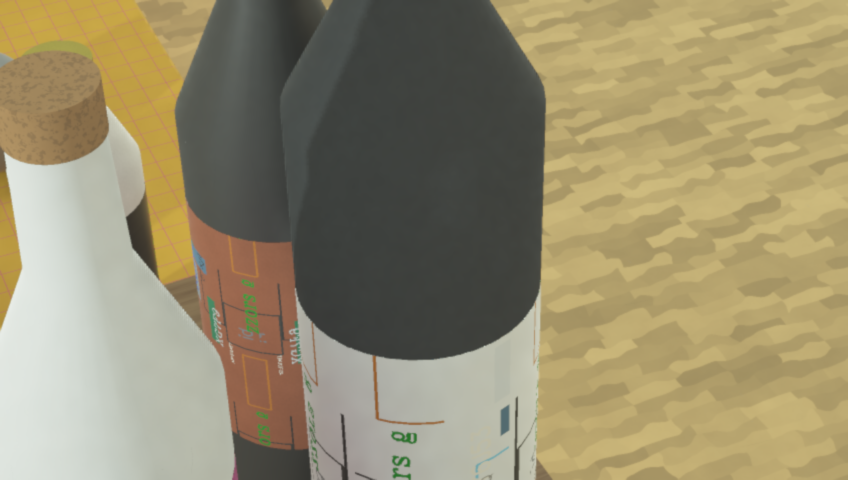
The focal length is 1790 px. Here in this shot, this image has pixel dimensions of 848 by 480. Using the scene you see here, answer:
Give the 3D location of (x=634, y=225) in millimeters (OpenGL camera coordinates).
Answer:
(220, 15, -1866)

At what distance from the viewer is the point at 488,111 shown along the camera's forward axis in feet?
1.84

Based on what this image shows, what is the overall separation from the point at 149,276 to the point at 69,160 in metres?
0.06

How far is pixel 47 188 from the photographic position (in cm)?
48.6

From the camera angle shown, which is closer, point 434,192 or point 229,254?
point 434,192

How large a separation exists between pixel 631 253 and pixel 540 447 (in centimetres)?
29.3

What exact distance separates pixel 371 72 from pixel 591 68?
5.124 ft

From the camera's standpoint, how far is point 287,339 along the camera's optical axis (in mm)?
695

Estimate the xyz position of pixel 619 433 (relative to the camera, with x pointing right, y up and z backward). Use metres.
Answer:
(0.179, -0.177, -1.633)

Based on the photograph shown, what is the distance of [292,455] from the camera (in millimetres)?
736

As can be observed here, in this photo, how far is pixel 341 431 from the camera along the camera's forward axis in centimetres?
64.2

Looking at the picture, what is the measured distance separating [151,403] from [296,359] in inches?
7.06

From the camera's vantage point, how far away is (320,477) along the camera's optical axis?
67.6 cm

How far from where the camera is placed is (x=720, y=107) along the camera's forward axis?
6.649ft

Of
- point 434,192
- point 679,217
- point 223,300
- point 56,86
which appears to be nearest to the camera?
point 56,86

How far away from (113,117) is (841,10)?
1582 millimetres

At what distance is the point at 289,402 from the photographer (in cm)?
71.7

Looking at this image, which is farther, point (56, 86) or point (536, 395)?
point (536, 395)

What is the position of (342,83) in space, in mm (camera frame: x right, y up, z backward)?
(-25, 49, -558)

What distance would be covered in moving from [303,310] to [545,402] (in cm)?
105.8

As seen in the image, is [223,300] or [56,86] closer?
[56,86]

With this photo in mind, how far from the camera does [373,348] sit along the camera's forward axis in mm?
606

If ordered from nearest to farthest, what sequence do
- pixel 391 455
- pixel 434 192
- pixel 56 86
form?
1. pixel 56 86
2. pixel 434 192
3. pixel 391 455
